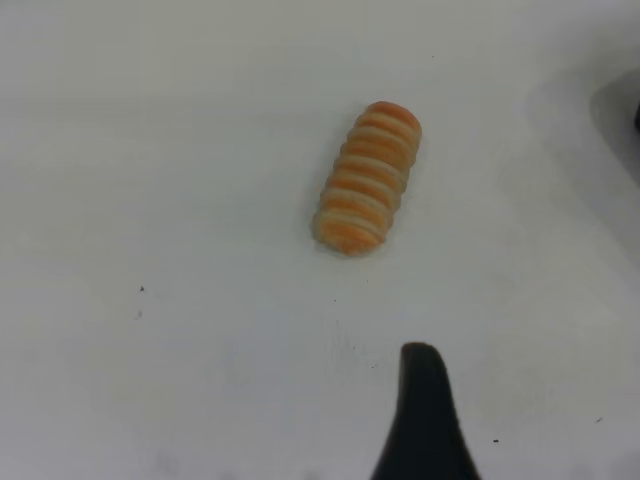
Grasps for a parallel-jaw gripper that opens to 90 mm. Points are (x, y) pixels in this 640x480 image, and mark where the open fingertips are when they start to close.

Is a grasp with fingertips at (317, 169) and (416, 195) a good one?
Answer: Yes

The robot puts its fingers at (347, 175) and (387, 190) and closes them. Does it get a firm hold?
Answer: No

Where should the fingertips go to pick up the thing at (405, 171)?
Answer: [[322, 164], [414, 200]]

